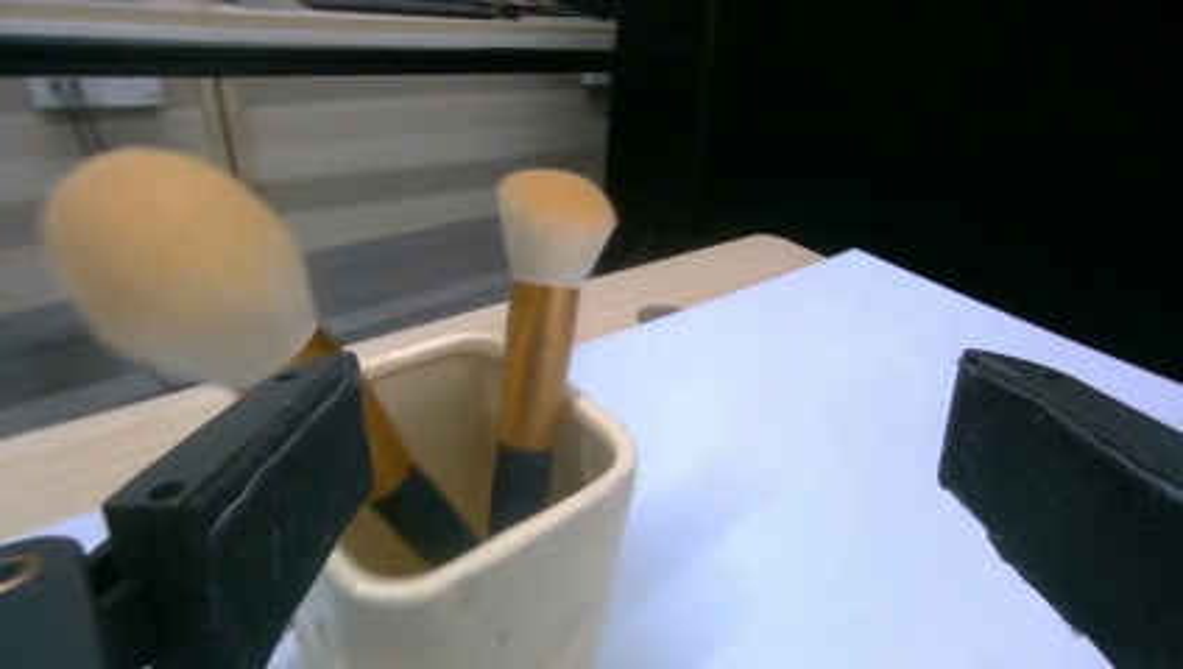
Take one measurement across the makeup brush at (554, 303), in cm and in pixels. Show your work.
Physical size ~ 9.1 cm
Edges: (551, 476), (557, 172)
Apparent size = sqrt((557 - 551)**2 + (476 - 172)**2) = 304 px
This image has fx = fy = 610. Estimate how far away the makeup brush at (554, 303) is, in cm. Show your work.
Distance = focal length * physical size / apparent size = 610 * 9.1 / 304 = 18.3 cm
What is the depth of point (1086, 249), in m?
0.83
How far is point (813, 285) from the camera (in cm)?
52.4
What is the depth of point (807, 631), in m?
0.24
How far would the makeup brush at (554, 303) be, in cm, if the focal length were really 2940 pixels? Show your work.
Distance = focal length * physical size / apparent size = 2940 * 9.1 / 304 = 88.0 cm
